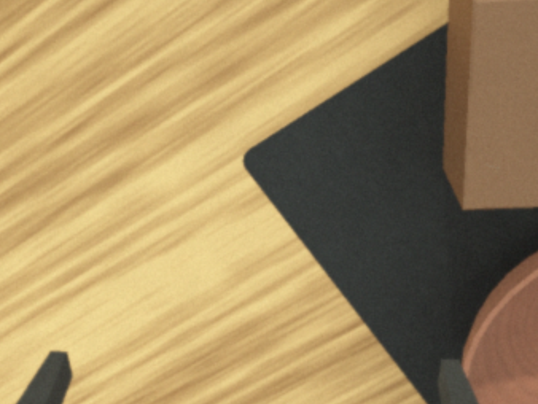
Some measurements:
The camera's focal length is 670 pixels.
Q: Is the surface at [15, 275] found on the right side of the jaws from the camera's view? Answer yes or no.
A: no
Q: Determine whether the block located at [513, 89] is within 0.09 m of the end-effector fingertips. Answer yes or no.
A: no
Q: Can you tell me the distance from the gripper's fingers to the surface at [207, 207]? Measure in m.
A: The surface at [207, 207] is located 0.200 m from the end effector's fingertips.
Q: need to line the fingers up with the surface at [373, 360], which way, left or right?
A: For alignment with the surface at [373, 360], the direction of travel is right.
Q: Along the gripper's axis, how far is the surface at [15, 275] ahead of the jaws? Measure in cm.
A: Only counting the approach direction, the surface at [15, 275] is forward of the fingertip plane by 17.1 cm.
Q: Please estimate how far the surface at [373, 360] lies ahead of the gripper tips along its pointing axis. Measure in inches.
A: The forward distance from the fingertips along the approach axis to the surface at [373, 360] is 6.5 in.
